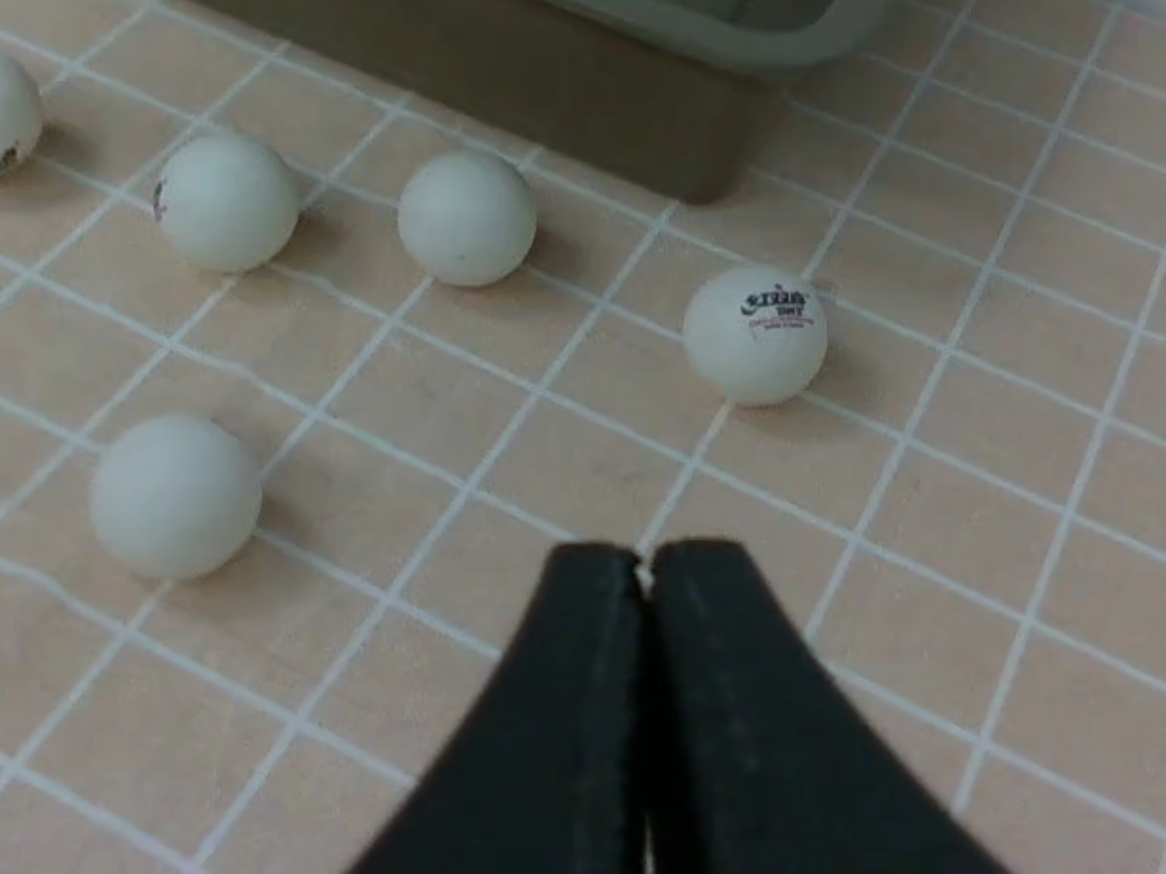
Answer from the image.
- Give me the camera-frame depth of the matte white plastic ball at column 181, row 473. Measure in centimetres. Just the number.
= 40.4
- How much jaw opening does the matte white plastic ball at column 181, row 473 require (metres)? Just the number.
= 0.039
